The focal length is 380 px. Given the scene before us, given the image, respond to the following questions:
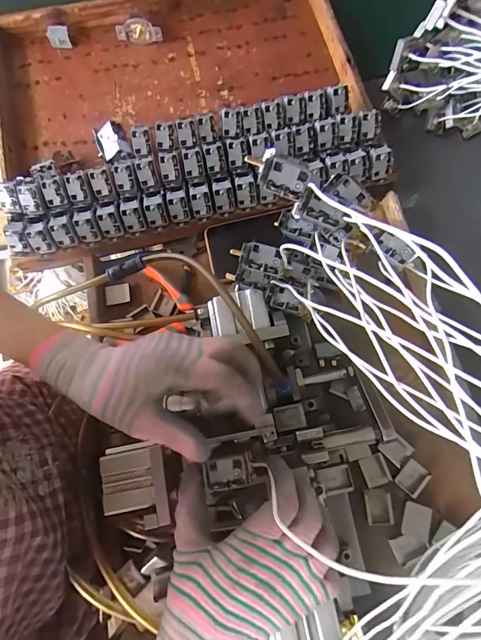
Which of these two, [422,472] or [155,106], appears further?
[155,106]

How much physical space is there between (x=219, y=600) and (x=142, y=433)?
0.119m

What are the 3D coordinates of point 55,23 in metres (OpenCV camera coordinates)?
(-0.287, -0.460, 0.582)

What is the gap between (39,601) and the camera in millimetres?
300

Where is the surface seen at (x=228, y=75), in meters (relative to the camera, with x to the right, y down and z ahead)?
(-0.018, -0.376, 0.577)

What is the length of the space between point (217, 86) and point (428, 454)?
0.575 metres

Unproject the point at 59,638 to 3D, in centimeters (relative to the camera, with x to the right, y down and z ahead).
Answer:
(-15.6, 27.4, 32.3)

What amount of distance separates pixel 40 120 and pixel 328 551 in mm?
656

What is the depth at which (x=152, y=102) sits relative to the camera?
0.563 meters

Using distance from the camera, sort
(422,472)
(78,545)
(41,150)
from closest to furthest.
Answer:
(78,545) → (422,472) → (41,150)

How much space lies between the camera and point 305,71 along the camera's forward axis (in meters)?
0.571

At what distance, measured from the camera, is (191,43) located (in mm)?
606

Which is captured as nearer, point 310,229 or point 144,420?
point 144,420

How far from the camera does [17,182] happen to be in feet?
1.467

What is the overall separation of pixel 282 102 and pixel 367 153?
0.127 m

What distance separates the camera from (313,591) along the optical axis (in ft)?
0.845

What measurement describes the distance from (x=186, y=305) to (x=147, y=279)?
0.238 ft

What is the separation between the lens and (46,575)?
292 millimetres

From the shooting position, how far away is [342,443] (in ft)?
1.147

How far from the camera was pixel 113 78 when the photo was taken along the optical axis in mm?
579

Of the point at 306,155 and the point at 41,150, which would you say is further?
the point at 41,150

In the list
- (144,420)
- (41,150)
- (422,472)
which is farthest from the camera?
(41,150)

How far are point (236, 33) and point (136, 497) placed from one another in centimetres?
68.6
